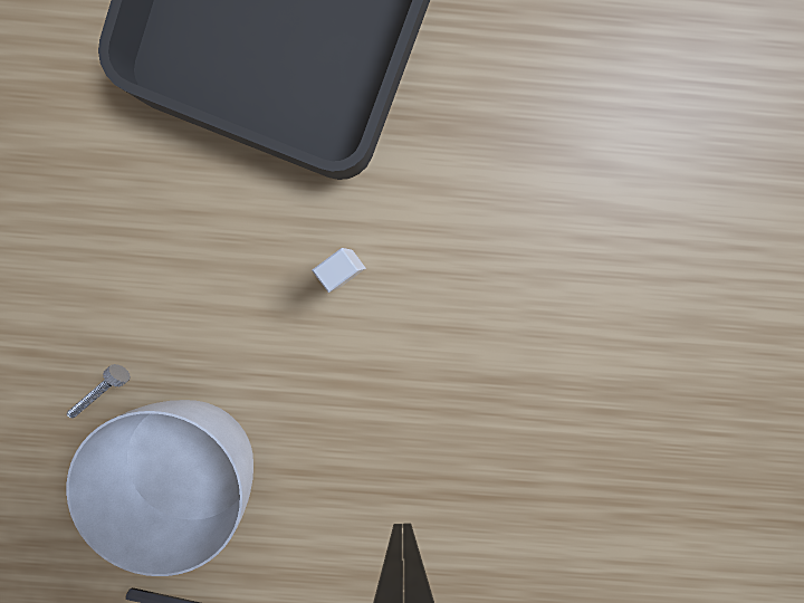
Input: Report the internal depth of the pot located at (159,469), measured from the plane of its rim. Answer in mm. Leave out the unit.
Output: 39
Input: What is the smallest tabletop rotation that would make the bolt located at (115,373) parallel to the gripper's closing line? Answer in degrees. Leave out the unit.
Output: 38
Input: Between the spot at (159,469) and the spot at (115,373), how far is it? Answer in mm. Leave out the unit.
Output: 71
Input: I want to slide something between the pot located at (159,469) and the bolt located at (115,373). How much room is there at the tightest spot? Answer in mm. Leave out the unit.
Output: 20
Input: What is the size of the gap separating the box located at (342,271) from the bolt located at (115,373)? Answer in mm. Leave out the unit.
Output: 148
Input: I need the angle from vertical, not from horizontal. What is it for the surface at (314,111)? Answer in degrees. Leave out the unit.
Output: 90
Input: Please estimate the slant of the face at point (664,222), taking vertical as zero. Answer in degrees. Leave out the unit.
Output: 90
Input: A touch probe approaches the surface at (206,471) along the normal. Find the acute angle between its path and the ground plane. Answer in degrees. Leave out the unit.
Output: 90
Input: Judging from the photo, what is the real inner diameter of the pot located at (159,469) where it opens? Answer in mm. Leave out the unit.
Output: 97
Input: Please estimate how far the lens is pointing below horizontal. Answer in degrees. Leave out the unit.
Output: 84
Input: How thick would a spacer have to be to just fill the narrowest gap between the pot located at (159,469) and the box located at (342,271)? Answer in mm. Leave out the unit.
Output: 106
